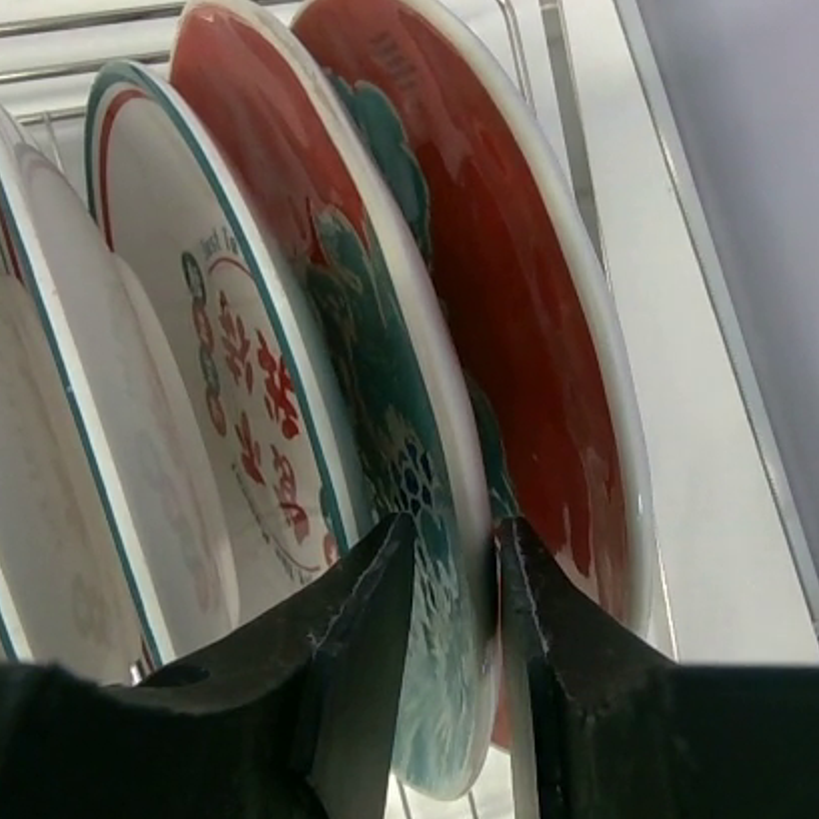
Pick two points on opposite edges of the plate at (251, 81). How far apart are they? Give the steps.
Physical span: about 15.6 cm
Opposite edges: (244, 1), (486, 750)
Span in the image = sqrt((486 - 244)^2 + (750 - 1)^2) = 787 px
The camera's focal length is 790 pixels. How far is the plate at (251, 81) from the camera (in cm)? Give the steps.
Distance from the camera = focal length * physical span / span in the image = 790 * 15.6 / 787 = 15.7 cm
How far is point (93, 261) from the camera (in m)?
0.158
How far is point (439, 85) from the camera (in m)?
0.154
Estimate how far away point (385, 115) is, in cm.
17.3
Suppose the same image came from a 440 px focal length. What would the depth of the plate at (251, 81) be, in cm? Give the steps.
Distance from the camera = focal length * physical span / span in the image = 440 * 15.6 / 787 = 8.7 cm
